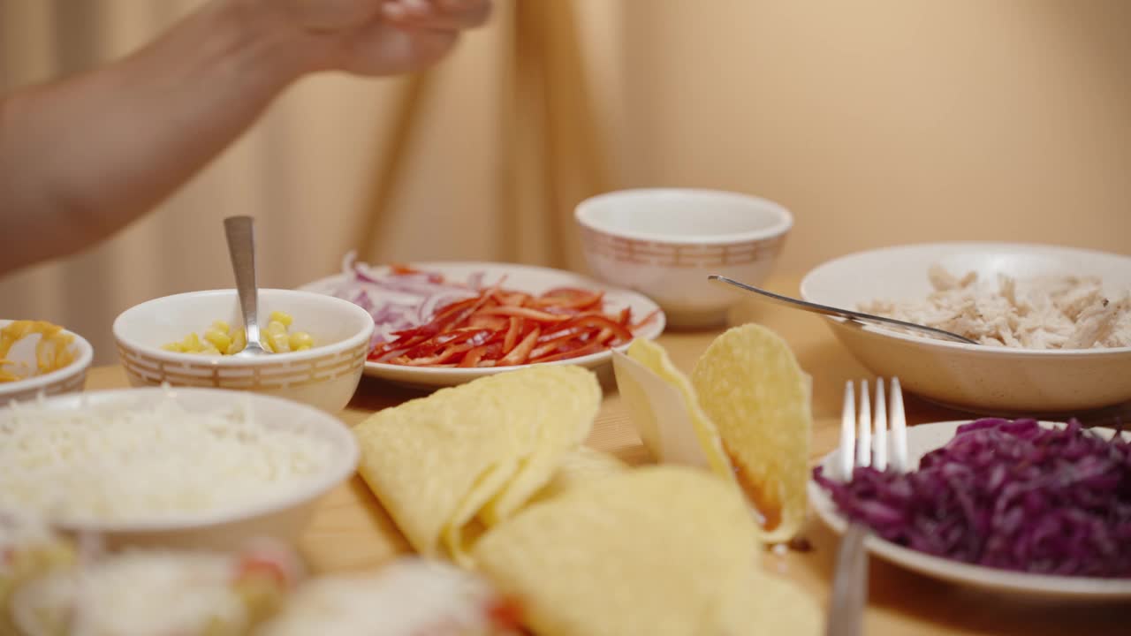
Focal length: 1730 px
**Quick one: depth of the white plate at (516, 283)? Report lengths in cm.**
108.7 centimetres.

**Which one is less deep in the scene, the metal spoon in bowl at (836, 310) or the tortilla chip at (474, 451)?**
The tortilla chip.

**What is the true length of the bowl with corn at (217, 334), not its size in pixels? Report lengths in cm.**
12.2 centimetres.

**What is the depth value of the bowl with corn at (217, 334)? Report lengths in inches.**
33.5 inches.

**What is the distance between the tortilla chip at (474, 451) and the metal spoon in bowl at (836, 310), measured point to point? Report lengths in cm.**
24.4 centimetres.

